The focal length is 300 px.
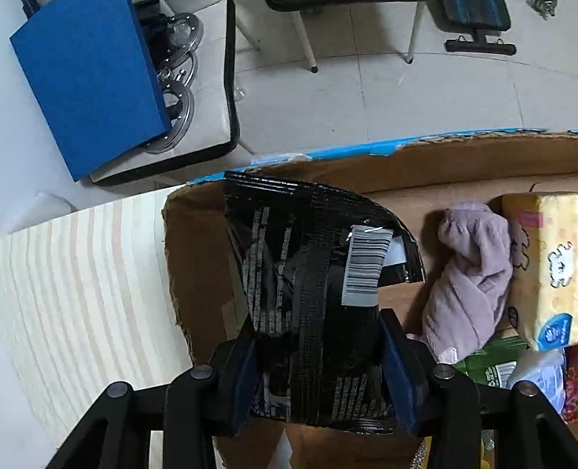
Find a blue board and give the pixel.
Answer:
(87, 67)

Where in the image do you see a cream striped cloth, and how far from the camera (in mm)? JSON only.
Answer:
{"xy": [77, 296], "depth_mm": 269}

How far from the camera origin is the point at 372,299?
0.305 feet

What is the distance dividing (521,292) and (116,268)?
1.070ft

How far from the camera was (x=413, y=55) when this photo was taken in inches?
30.29

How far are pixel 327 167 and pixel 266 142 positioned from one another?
2.888ft

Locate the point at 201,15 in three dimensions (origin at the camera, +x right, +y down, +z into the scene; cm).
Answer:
(-21.3, -49.7, 51.4)

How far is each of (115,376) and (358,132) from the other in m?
0.880

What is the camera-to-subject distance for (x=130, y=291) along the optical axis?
9.76 inches

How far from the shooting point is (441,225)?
0.505 ft

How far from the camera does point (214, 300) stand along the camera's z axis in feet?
0.429

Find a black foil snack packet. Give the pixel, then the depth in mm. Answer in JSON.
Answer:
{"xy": [311, 292], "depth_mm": 94}

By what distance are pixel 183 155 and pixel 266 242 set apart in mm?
516

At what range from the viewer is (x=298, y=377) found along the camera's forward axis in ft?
0.318

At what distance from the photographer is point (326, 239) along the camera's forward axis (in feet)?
0.302

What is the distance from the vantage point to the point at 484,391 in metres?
0.063

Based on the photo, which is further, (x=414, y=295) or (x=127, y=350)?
(x=127, y=350)

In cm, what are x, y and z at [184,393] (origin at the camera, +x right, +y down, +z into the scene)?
(-2.9, 4.2, 6.7)

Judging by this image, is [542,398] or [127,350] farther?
[127,350]

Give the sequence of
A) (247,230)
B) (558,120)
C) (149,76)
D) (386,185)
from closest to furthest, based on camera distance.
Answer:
(247,230), (386,185), (149,76), (558,120)
